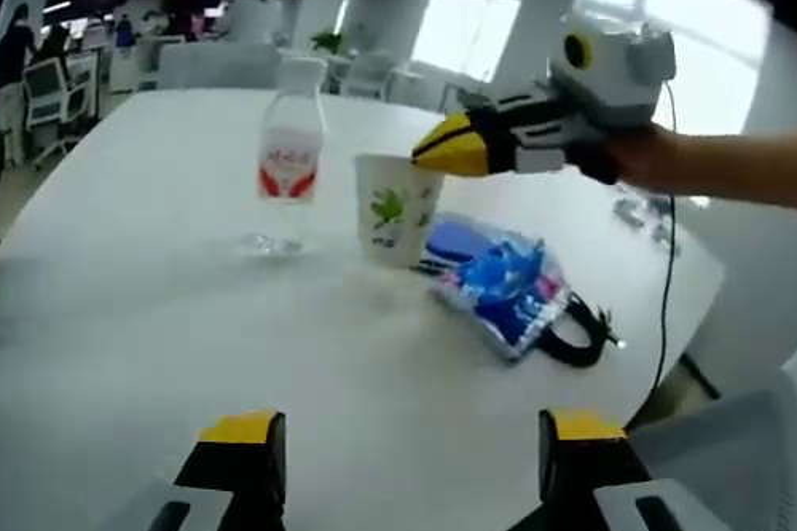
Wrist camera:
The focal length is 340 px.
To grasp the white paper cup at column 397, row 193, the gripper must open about 0.06 m.
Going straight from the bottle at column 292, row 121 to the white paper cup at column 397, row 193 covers 0.10 m.
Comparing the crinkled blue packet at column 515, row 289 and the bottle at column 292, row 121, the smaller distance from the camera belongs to the bottle.
